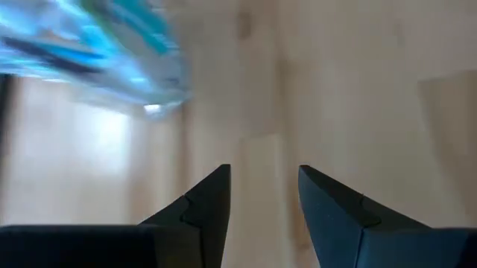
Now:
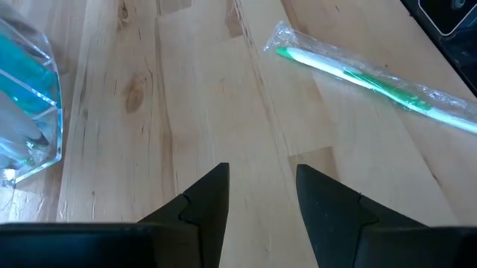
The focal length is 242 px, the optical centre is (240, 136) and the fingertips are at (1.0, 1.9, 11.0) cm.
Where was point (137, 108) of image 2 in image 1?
[251, 33]
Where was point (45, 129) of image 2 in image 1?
[175, 69]
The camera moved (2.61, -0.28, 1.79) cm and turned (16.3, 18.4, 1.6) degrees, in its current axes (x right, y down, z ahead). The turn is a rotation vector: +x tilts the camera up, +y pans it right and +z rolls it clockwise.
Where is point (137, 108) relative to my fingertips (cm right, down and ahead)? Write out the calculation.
Same point in image 1: (251, 33)
Lens distortion: small
With the camera's turn undone = (251, 33) rotated by (-16.3, -18.4, -1.6) degrees = (171, 106)
Disparity in x = 171 - 137 = 34 px
Pixels from centre = 171 - 240 = -69 px
Depth = (focal length * move right - pixels from centre * move ahead) / disparity = (242 * 2.61 - (-69) * 1.79) / 34 = (631.62 - (-123.51)) / 34 = 755.13 / 34 = 22.2 cm
Right of the camera = (x - centre x) * depth / focal length = (137 - 240) * 22.2 / 242 = -9.4 cm
Down from the camera = (y - centre y) * depth / focal length = (108 - 136) * 22.2 / 242 = -2.6 cm
Offset = (right, down, depth) - fingertips = (-9.4, -2.6, 22.2) - (1.0, 1.9, 11.0) = (-10.4, -4.5, 11.2) cm
Between the fingers? no
